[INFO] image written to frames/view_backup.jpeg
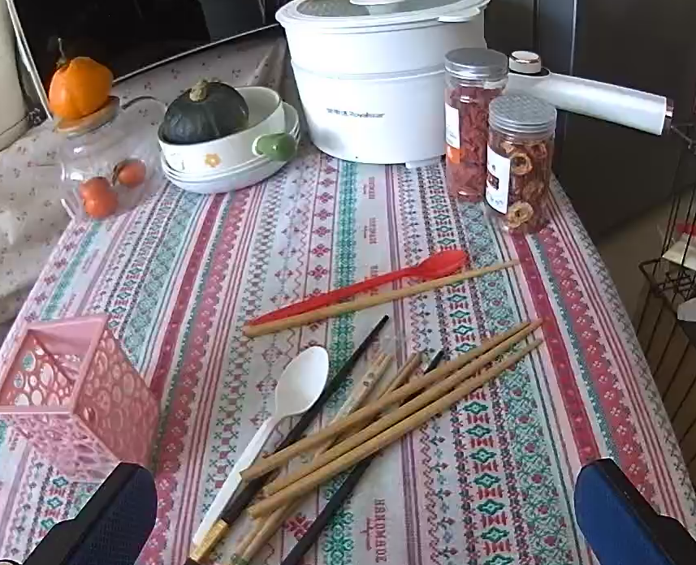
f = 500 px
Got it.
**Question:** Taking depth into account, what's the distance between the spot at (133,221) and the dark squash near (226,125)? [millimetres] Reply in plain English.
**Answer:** approx 157 millimetres

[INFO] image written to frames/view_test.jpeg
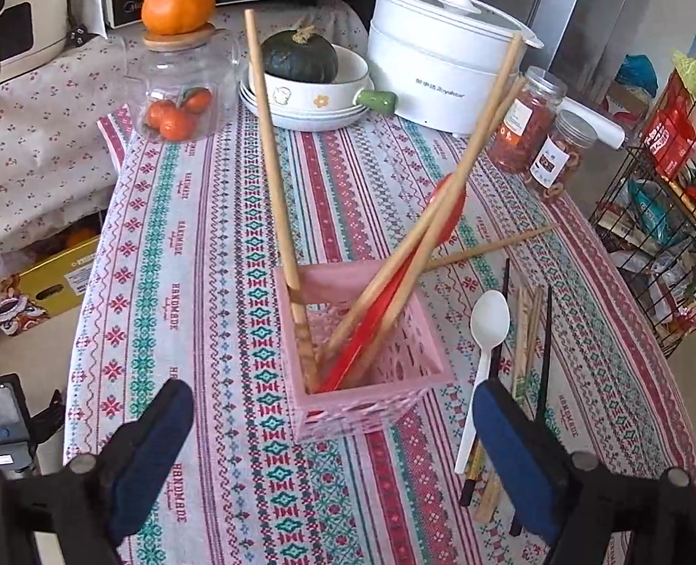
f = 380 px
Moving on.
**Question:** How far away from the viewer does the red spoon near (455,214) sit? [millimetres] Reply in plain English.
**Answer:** Close to 190 millimetres.

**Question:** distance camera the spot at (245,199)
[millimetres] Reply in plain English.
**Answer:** About 357 millimetres.

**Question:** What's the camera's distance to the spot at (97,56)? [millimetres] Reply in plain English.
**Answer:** About 378 millimetres from the camera.

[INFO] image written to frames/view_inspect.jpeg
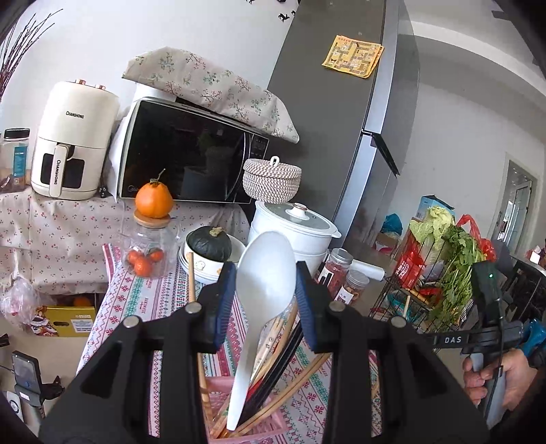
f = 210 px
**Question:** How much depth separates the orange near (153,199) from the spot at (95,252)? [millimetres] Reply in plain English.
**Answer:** That's about 59 millimetres.

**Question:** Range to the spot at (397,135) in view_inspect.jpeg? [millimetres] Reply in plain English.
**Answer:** It's roughly 802 millimetres from the lens.

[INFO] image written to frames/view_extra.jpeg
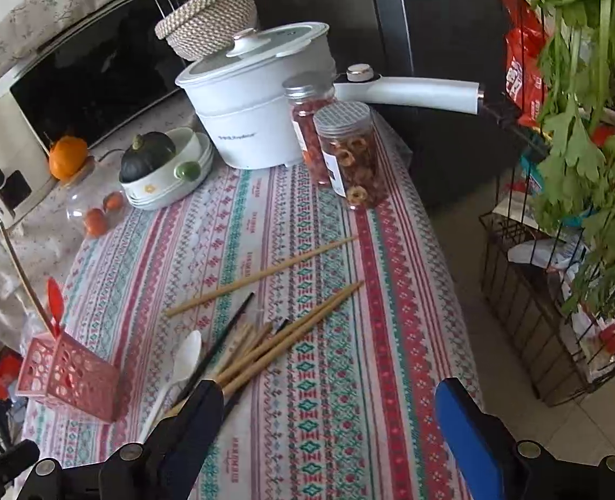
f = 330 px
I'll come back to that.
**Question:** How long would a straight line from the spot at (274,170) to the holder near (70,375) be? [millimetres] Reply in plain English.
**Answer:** I get 389 millimetres.

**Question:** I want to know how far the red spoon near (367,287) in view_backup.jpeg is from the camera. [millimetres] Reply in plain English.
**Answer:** Estimated at 418 millimetres.

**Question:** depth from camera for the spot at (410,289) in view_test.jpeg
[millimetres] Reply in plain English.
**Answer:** 197 millimetres or so.

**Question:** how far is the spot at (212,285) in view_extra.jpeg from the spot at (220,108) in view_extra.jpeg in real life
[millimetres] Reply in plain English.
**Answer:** About 236 millimetres.

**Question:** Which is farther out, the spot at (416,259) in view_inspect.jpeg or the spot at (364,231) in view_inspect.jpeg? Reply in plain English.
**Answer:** The farther one is the spot at (364,231) in view_inspect.jpeg.

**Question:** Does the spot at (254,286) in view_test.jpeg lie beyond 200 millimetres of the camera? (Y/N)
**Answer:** Y

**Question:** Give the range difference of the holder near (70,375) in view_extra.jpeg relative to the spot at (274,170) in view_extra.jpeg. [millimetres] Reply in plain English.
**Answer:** My estimate is -243 millimetres.

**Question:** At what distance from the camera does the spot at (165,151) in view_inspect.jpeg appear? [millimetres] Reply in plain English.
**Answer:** About 471 millimetres.

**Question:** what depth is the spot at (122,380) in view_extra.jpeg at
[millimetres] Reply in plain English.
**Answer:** 323 millimetres, roughly.

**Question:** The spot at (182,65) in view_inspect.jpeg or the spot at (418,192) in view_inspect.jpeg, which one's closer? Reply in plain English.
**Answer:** It looks like the spot at (182,65) in view_inspect.jpeg is nearer.

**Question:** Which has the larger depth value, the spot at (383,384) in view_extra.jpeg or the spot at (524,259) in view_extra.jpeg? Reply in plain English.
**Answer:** Farther: the spot at (524,259) in view_extra.jpeg

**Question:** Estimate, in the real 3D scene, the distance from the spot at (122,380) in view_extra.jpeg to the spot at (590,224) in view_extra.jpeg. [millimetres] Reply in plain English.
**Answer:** It's about 462 millimetres.

